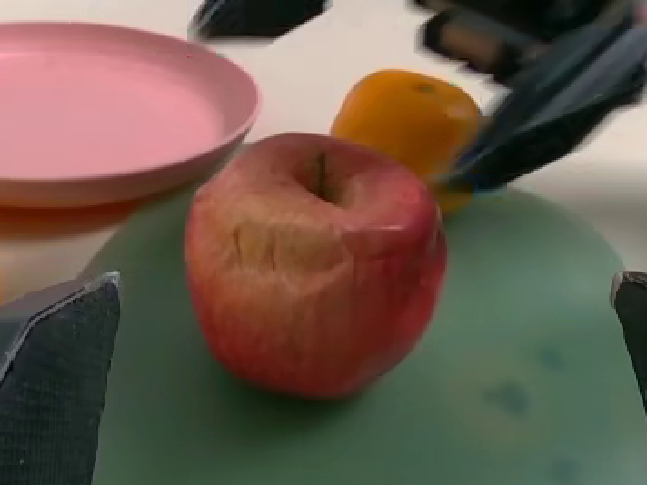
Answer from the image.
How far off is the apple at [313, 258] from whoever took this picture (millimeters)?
182 mm
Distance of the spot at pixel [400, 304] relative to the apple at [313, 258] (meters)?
0.028 m
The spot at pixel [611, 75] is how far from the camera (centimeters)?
16.8 cm
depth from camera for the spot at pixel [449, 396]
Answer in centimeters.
22.8 cm
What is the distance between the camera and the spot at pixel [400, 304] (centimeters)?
19.3 cm
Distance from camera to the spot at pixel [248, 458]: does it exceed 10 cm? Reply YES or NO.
YES
